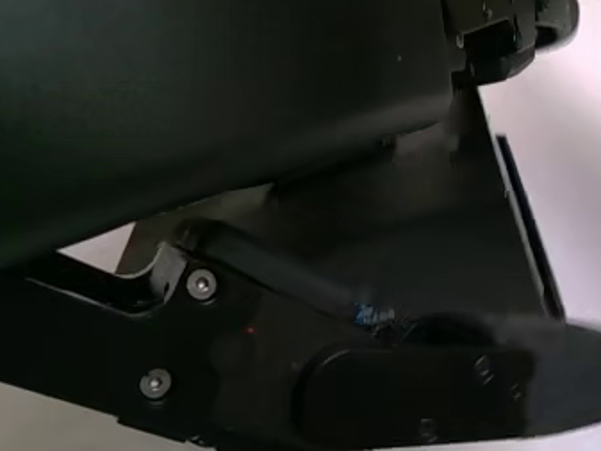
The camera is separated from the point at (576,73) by 0.304 metres.
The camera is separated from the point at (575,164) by 0.258 metres.
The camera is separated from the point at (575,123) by 0.276 metres.
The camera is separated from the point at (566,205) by 0.240 metres.
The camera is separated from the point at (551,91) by 0.292 metres.
